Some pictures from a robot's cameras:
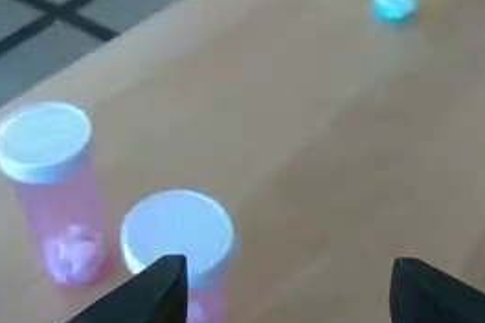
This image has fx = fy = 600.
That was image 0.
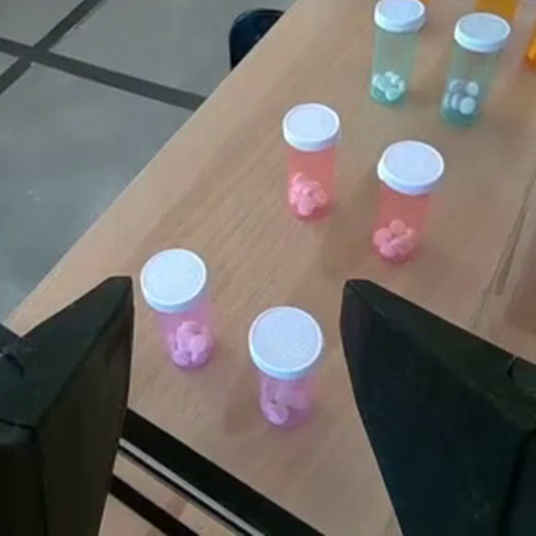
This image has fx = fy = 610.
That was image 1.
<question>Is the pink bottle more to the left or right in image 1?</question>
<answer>right</answer>
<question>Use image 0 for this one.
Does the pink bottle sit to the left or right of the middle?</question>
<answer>left</answer>
